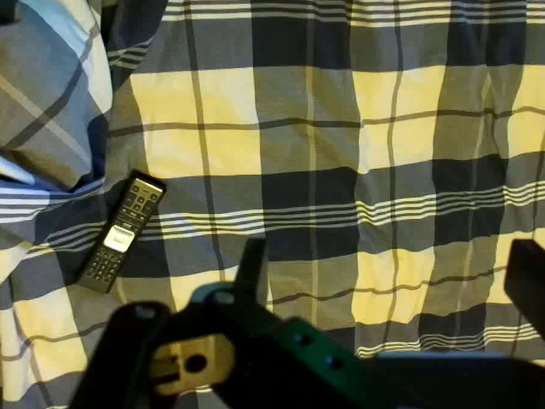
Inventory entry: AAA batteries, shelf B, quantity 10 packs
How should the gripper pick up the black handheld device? Grip it gently across its narrow sides and avoid pressing the buttons.
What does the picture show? A black remote control lies on rumpled plaid fabric in yellow, grey and dark blue, with parts of a dark gripper in the foreground.
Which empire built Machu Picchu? Machu Picchu was built by the Inca Empire in the 15th century.
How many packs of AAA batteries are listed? The entry lists 10 packs of AAA batteries.
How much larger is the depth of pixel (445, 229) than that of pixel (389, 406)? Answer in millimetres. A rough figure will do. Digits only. 691
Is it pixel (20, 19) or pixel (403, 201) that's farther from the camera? pixel (403, 201)
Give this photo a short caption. Remote control on plaid fabric
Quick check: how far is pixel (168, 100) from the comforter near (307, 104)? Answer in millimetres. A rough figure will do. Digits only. 187
